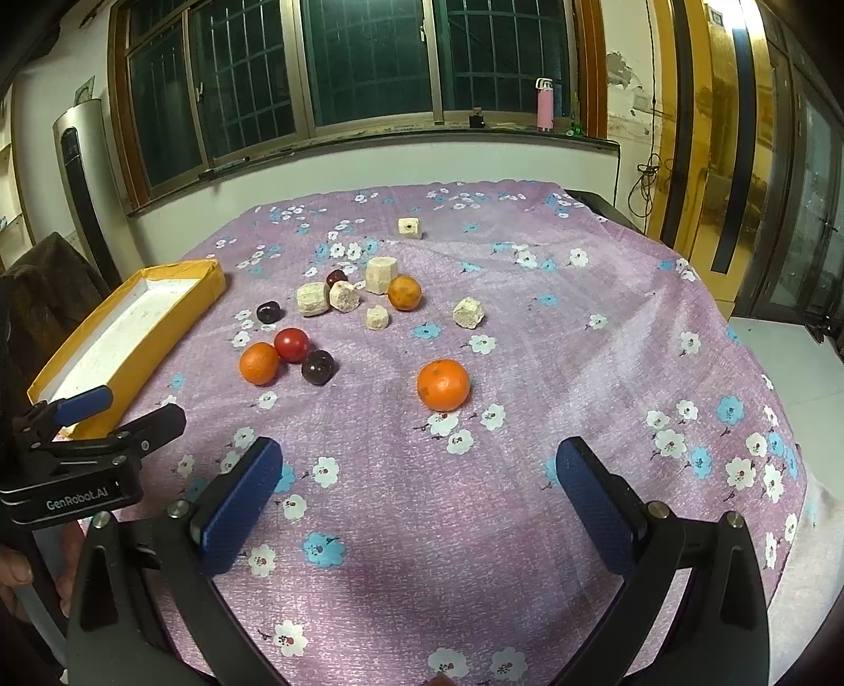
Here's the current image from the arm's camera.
If a box is put right beside the orange at (443,387) on its right-hand side in the picture, is it horizontally closer to the red fruit at (291,344) than the orange at (443,387) is?
A. no
B. yes
A
In a mirror-image copy of this photo, is the red fruit at (291,344) to the left or right of the orange at (443,387)?
A. right
B. left
A
